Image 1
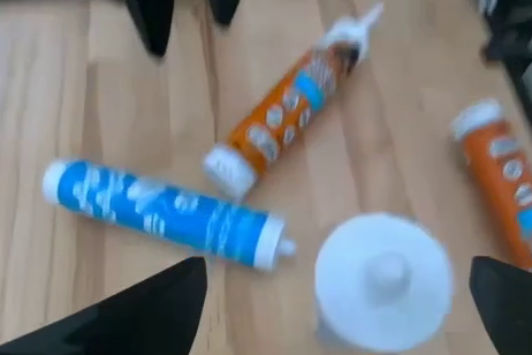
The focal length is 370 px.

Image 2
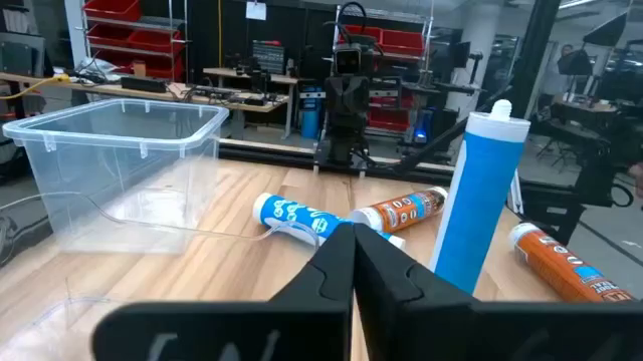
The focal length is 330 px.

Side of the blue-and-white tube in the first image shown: left.
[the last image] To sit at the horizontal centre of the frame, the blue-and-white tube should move left.
